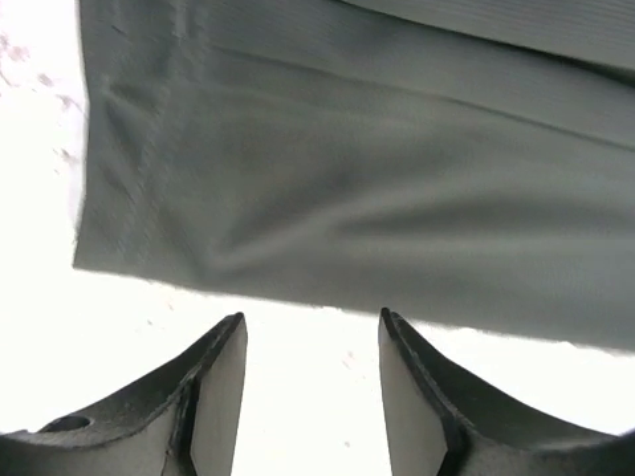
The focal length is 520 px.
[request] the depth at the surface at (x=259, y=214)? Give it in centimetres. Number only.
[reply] 17.5
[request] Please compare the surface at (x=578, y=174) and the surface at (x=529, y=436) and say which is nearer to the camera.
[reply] surface at (x=529, y=436)
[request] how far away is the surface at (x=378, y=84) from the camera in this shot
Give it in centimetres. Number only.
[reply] 15.0
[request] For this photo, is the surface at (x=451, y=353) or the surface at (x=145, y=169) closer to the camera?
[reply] surface at (x=145, y=169)
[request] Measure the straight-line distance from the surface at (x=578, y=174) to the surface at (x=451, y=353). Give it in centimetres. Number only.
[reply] 9.3
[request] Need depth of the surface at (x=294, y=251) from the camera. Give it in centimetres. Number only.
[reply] 18.5
